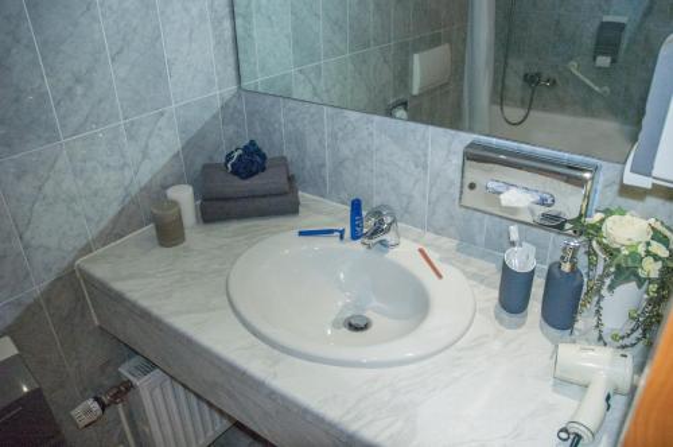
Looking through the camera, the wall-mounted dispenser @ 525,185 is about 1.55 m away.
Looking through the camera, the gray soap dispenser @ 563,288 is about 1.41 m away.
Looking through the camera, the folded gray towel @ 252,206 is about 1.83 m away.
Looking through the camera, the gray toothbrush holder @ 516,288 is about 1.47 m away.
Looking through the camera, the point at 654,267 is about 1.31 m away.
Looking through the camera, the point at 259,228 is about 1.83 m away.
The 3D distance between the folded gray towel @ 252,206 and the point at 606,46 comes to 0.85 m.
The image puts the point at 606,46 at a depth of 1.47 m.
